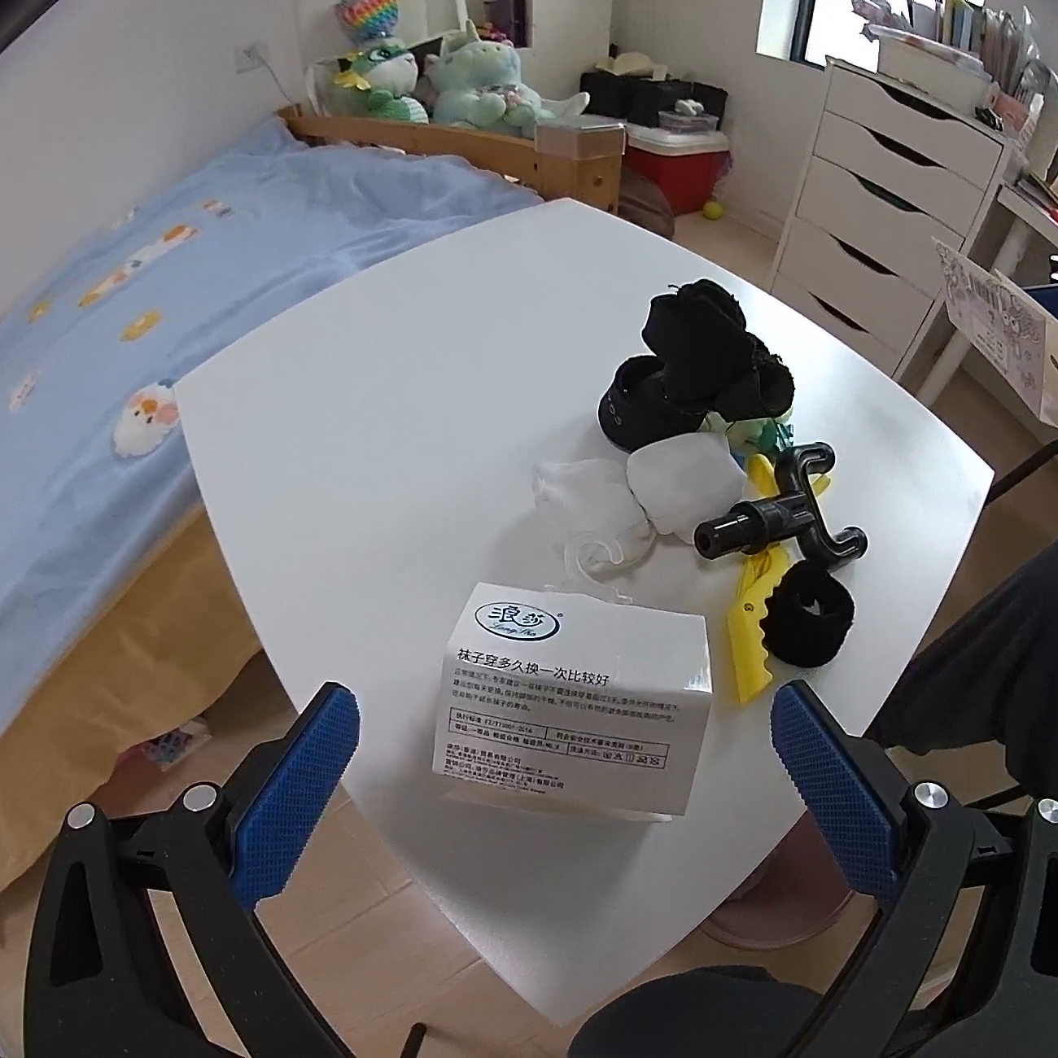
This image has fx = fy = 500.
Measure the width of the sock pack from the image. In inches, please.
Close to 2.5 in.

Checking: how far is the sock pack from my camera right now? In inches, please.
It's about 4.4 in away.

